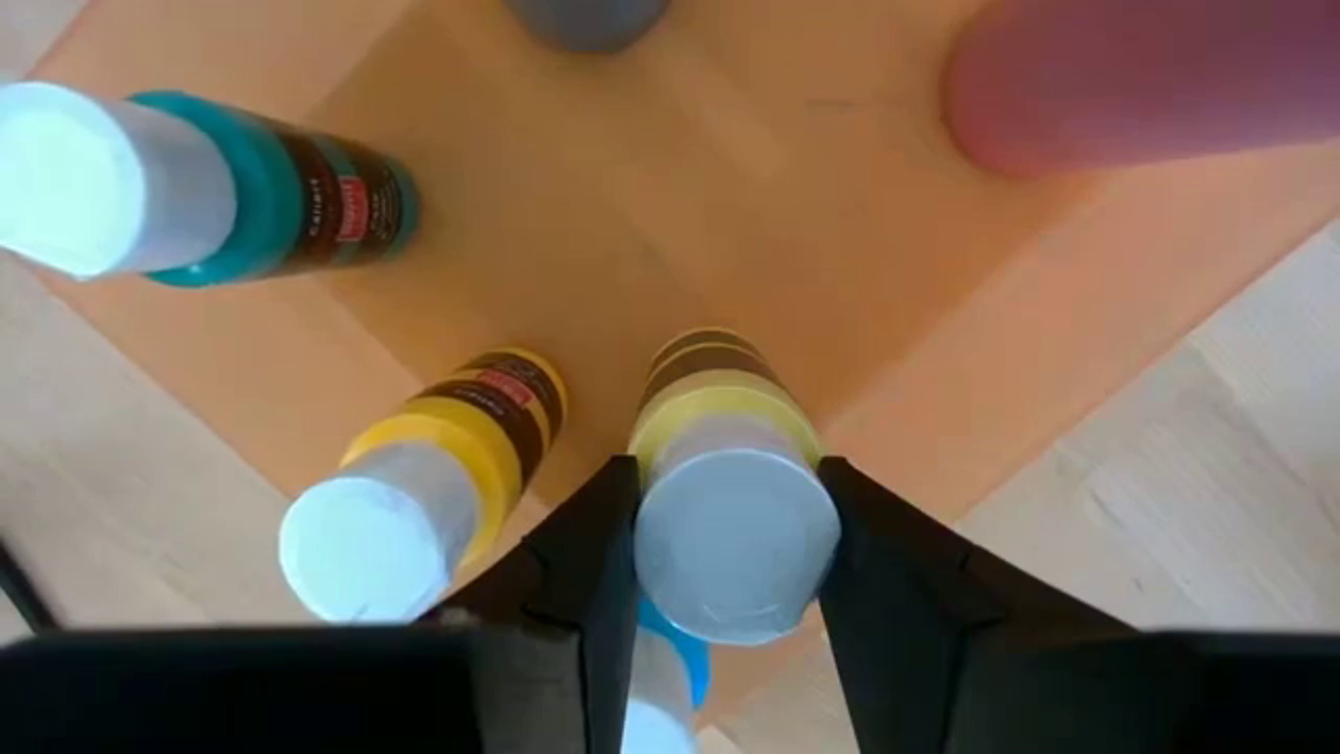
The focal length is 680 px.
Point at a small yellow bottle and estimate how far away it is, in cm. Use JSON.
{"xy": [403, 516], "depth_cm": 10.5}
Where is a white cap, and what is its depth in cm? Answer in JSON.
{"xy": [118, 191], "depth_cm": 9.6}
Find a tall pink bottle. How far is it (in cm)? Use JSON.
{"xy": [1091, 82], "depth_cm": 12.5}
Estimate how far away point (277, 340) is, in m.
0.203
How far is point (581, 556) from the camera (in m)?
0.071
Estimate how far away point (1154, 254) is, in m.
0.194
